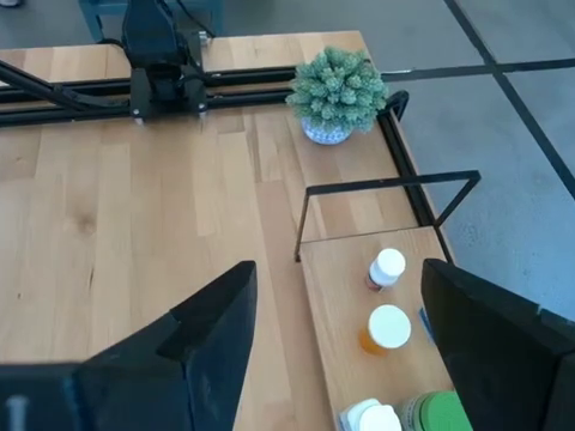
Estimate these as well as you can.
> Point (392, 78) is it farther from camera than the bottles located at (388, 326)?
yes
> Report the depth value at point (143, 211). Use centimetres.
~58.6 cm
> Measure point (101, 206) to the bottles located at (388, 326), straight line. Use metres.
~0.444 m
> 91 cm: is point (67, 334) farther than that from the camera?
no
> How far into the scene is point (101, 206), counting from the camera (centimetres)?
~58.5 cm
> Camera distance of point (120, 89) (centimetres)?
~68.6 cm
